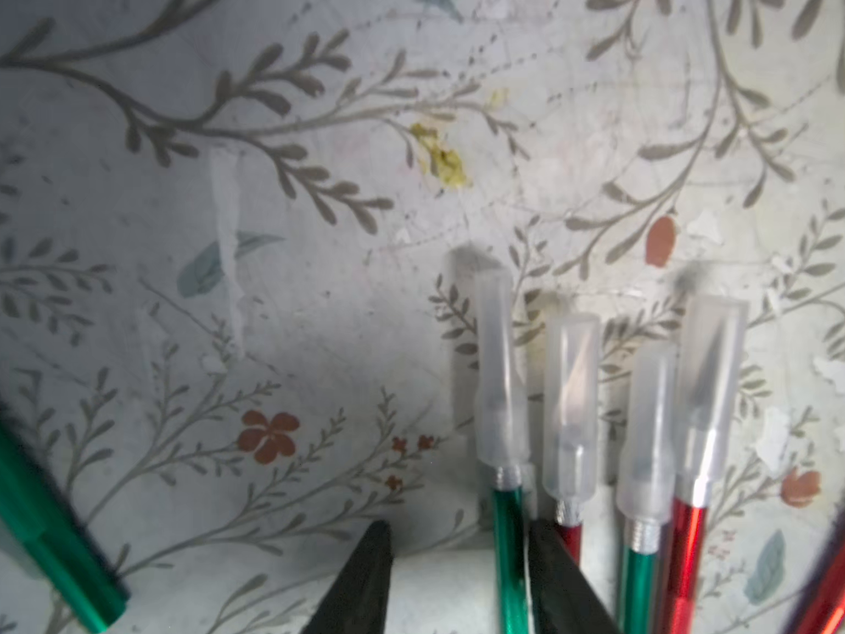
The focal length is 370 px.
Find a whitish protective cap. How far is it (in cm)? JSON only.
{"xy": [572, 346], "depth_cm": 8.6}
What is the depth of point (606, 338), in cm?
9.0
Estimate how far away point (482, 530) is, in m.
0.10
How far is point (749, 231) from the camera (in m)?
0.09
